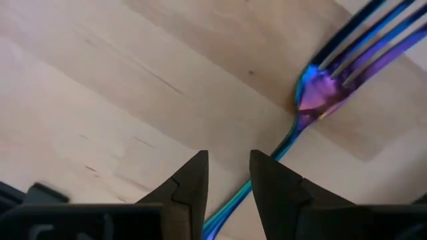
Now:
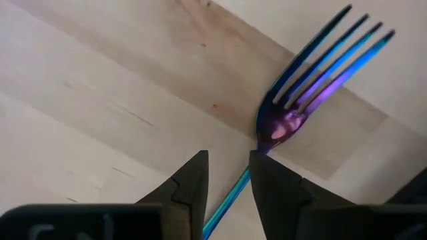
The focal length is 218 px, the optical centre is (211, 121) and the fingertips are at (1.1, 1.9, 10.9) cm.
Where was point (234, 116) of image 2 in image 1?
[271, 85]
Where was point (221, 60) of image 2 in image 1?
[265, 19]
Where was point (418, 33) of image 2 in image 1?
out of view
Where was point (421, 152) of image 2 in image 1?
out of view
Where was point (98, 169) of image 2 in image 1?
[119, 139]
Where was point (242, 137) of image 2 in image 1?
[278, 110]
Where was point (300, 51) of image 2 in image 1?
[358, 11]
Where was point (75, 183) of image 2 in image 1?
[93, 151]
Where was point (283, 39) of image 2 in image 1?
out of view
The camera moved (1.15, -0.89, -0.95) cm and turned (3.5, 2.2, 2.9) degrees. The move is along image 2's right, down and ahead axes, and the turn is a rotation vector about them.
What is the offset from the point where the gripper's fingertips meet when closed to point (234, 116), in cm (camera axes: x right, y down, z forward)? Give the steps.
Same point in image 1: (271, 85)
Lens distortion: small
Corrected for the turn = (271, 85) rotated by (-3.5, -2.2, -2.9) degrees = (260, 96)
Parallax in x = 260 - 234 = 26 px
Pixels from centre = 260 - 211 = 49 px
Depth = (focal length · move right - pixels from centre · move ahead) / parallax = (218 · 1.15 - 49 · (-0.95)) / 26 = (250.7 - (-46.55)) / 26 = 297.25 / 26 = 11.4 cm
Right of the camera = (x - centre x) · depth / focal length = (234 - 211) · 11.4 / 218 = 1.2 cm
Down from the camera = (y - centre y) · depth / focal length = (116 - 121) · 11.4 / 218 = -0.3 cm
From the fingertips = (right, down, depth) - fingertips = (1.2, -0.3, 11.4) - (1.1, 1.9, 10.9) = (0.1, -2.2, 0.5) cm
Between the fingers? maybe
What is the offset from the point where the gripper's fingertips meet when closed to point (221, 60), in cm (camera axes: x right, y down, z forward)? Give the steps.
Same point in image 1: (265, 19)
Lens distortion: small
Corrected for the turn = (265, 19) rotated by (-3.5, -2.2, -2.9) degrees = (250, 33)
Parallax in x = 250 - 221 = 29 px
Pixels from centre = 250 - 211 = 39 px
Depth = (focal length · move right - pixels from centre · move ahead) / parallax = (218 · 1.15 - 39 · (-0.95)) / 29 = (250.7 - (-37.05)) / 29 = 287.75 / 29 = 9.9 cm
Right of the camera = (x - centre x) · depth / focal length = (221 - 211) · 9.9 / 218 = 0.5 cm
Down from the camera = (y - centre y) · depth / focal length = (60 - 121) · 9.9 / 218 = -2.8 cm
From the fingertips = (right, down, depth) - fingertips = (0.5, -2.8, 9.9) - (1.1, 1.9, 10.9) = (-0.6, -4.7, -1.0) cm
Between the fingers? no
